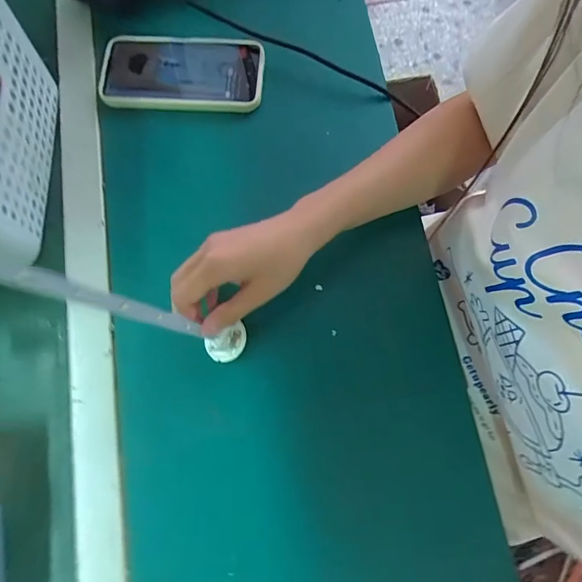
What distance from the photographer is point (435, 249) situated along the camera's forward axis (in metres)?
0.401

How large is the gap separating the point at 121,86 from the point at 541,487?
0.513 meters

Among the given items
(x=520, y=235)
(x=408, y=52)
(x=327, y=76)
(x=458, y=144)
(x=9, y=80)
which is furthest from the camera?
(x=408, y=52)

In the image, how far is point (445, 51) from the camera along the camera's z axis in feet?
4.230

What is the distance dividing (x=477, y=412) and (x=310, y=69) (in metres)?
0.361

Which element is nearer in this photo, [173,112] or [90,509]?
[90,509]

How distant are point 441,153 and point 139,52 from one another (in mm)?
321

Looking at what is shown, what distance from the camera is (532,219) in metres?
0.244

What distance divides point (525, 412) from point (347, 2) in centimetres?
83.0

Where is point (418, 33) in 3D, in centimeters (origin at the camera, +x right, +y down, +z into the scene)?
(39.6, -79.9, 128.3)

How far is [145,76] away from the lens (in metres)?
0.418

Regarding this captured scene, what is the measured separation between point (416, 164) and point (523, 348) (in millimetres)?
154

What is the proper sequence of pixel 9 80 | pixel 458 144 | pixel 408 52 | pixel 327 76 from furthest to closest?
pixel 408 52 > pixel 327 76 > pixel 9 80 > pixel 458 144

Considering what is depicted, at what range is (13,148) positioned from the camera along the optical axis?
1.165ft

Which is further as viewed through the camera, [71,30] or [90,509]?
[71,30]

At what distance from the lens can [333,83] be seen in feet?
1.357

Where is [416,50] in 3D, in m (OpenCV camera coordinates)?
(0.388, -0.745, 1.281)

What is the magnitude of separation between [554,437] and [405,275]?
0.212 metres

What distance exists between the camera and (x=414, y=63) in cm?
129.5

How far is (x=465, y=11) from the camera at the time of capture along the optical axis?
1.311m

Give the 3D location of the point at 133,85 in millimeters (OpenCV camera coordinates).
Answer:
(-158, -207, 416)

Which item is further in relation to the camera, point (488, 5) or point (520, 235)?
point (488, 5)

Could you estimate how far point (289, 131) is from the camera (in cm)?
46.8
